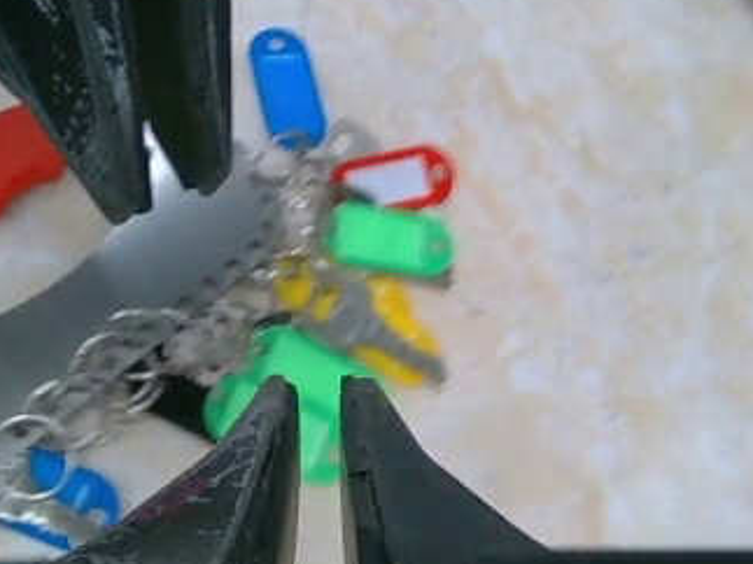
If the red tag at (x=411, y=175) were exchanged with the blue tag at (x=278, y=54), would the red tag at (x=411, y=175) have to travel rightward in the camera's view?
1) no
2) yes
1)
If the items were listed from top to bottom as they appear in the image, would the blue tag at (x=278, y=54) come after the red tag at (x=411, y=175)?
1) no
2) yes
1)
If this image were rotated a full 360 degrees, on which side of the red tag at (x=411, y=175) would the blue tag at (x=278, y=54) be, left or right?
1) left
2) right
1)
